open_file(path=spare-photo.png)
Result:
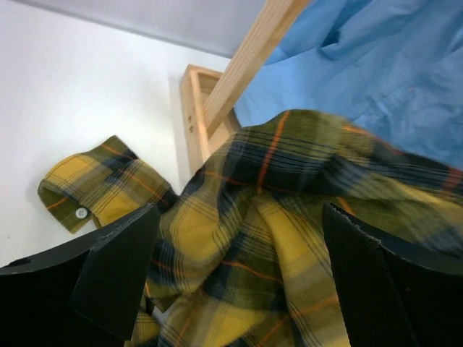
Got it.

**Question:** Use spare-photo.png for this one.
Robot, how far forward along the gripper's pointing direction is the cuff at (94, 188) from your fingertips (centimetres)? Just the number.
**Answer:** 11.4

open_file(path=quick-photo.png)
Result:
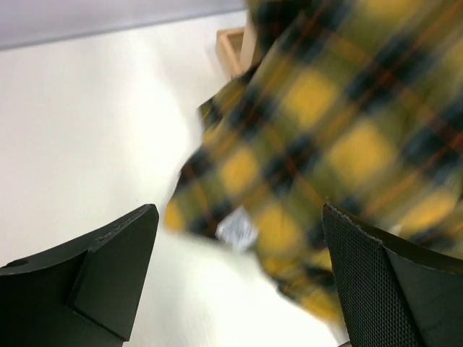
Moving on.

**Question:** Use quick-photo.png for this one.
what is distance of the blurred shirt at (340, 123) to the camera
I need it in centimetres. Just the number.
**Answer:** 28.9

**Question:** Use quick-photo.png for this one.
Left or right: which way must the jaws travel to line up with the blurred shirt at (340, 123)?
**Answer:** right

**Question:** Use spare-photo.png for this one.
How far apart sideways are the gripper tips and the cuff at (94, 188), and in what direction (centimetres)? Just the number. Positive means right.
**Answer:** -16.5

